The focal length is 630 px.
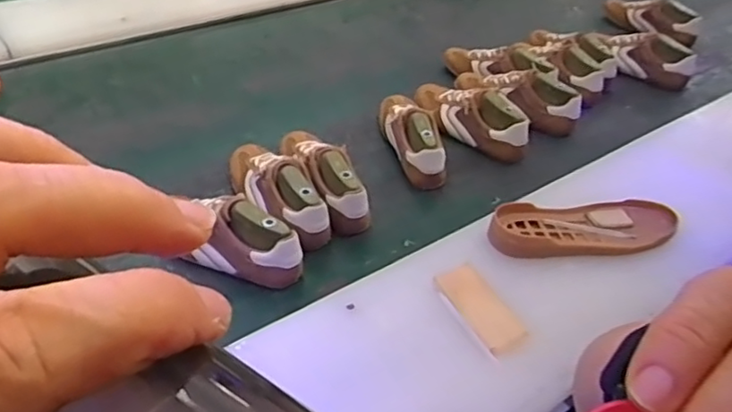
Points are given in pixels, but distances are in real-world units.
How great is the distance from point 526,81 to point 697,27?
0.684 meters

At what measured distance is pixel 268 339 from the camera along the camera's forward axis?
68.3 centimetres

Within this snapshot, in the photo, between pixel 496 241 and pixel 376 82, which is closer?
pixel 496 241

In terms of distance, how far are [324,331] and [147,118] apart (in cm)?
63.9

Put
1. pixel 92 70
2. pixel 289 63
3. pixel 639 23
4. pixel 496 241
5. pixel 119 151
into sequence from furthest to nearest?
pixel 639 23 → pixel 289 63 → pixel 92 70 → pixel 119 151 → pixel 496 241

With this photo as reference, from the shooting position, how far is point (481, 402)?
24.63 inches

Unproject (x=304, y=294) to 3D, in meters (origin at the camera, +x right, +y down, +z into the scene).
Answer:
(-0.078, 0.112, 0.803)

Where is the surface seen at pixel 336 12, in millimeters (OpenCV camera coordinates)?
(-77, -494, 1618)

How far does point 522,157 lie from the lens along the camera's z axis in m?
1.073

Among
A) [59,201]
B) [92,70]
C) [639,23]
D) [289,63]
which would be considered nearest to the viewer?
[59,201]

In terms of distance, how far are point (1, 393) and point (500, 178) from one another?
102.7 centimetres

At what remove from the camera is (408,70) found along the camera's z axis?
137.7 centimetres

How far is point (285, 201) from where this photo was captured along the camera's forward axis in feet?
2.853

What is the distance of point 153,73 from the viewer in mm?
1241

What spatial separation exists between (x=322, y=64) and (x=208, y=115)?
0.989 ft

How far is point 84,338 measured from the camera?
9.7cm

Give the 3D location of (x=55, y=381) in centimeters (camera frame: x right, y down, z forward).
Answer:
(-4.6, 2.6, 9.4)

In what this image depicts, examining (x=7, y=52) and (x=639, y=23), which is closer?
(x=7, y=52)

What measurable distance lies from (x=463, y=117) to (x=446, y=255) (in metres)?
0.363

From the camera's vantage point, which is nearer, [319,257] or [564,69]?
[319,257]

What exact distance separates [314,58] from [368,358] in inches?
33.55

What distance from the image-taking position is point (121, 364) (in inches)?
4.02

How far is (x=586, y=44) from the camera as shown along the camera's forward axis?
1279 mm
